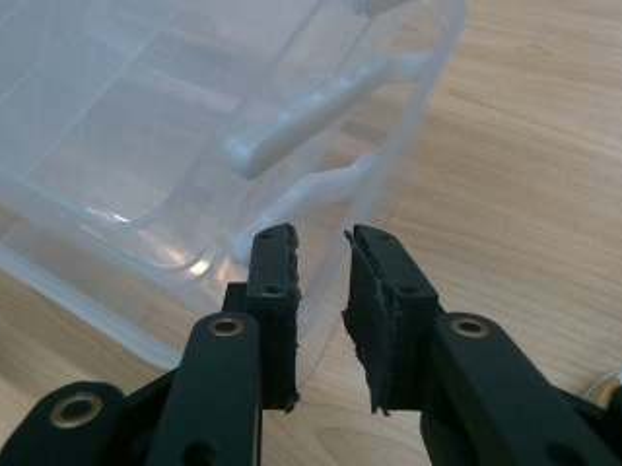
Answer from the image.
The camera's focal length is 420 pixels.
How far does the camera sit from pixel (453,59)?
That's 29.7 cm.
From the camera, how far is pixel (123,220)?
The depth is 25.0 cm.
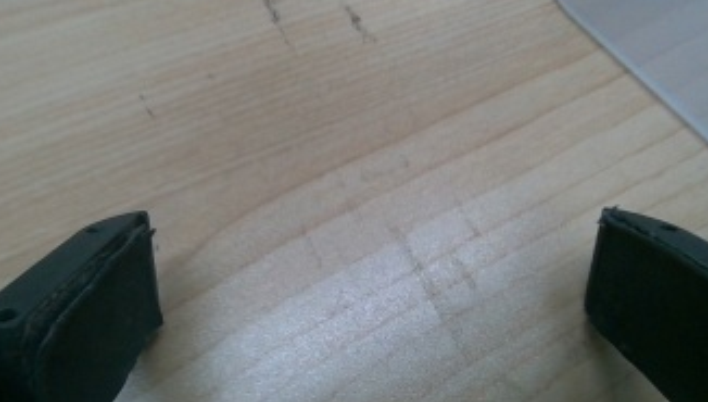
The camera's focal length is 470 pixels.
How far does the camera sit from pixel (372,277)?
That's 10.3 cm.
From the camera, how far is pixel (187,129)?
The depth is 11.8 cm.
